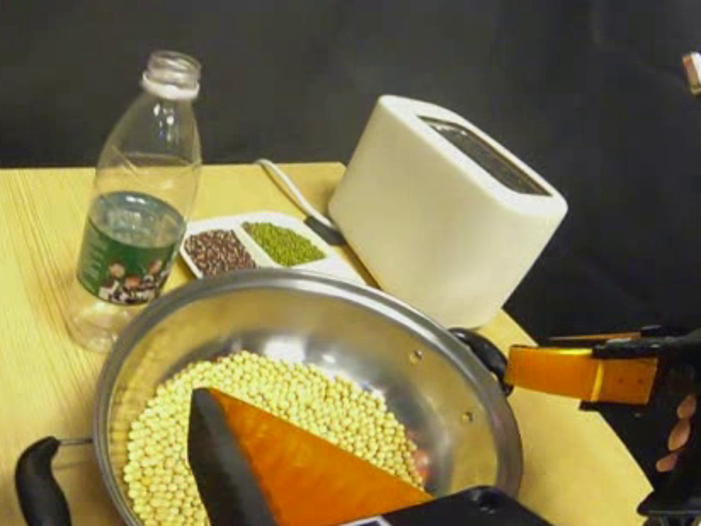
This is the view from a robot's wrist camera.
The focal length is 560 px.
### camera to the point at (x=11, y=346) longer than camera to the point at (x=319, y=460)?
yes

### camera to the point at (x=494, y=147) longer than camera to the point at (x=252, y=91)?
no

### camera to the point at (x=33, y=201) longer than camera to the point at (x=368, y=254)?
no

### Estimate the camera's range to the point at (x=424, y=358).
~39.4 cm

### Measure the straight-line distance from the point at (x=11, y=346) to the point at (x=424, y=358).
~29.2 cm

